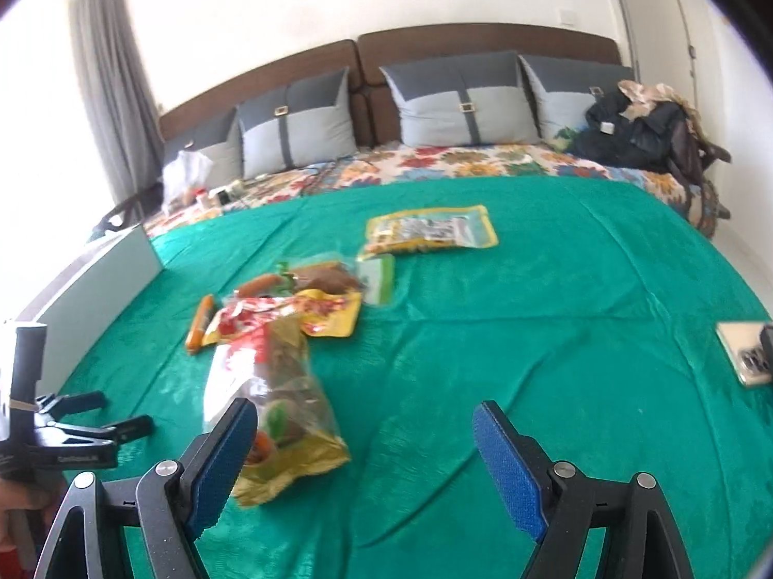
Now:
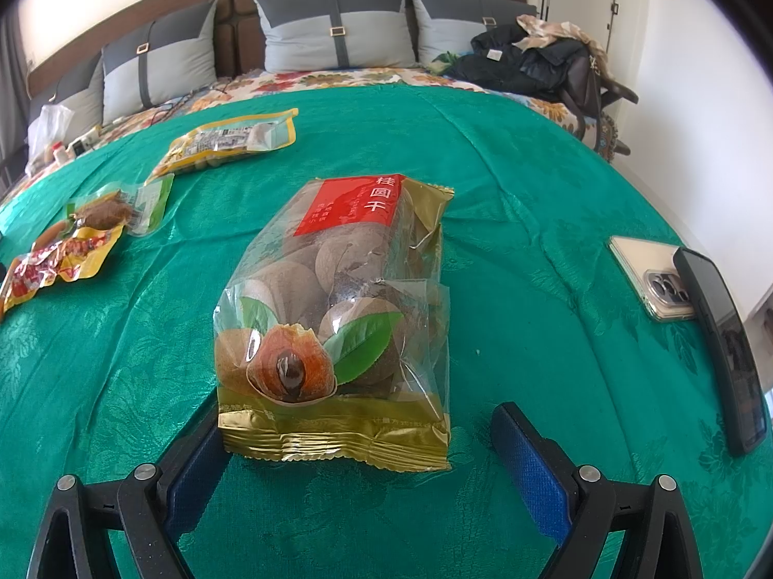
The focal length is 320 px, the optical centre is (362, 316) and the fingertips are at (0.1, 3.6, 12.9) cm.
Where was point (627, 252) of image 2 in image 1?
[727, 335]
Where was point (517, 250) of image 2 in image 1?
[658, 341]
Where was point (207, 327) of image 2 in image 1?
[471, 388]
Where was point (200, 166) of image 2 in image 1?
[412, 251]
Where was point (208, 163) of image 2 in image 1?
[419, 249]
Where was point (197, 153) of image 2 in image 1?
[410, 239]
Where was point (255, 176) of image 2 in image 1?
[466, 268]
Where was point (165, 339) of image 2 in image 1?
[434, 395]
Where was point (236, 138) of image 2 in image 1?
[444, 231]
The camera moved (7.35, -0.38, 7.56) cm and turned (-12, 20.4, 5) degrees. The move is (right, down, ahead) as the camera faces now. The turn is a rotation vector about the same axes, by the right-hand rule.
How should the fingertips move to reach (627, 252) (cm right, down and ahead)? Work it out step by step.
Same point in image 1: (727, 335)
Lens distortion: too large to triangulate
Depth ≈ 16.6 cm
Right of the camera ≈ 18.9 cm
Down from the camera ≈ -4.6 cm
From the fingertips = (right, down, depth) − fingertips = (18.9, -4.6, 16.6) − (0.1, 3.6, 12.9) = (18.8, -8.2, 3.7) cm
If I closed now, would that point be between the fingertips? no
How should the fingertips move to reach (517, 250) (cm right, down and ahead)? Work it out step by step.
Same point in image 1: (658, 341)
Lens distortion: too large to triangulate
Depth ≈ 17.1 cm
Right of the camera ≈ 9.2 cm
Down from the camera ≈ -3.9 cm
From the fingertips = (right, down, depth) − fingertips = (9.2, -3.9, 17.1) − (0.1, 3.6, 12.9) = (9.1, -7.5, 4.2) cm
If I closed now, would that point be between the fingertips? no
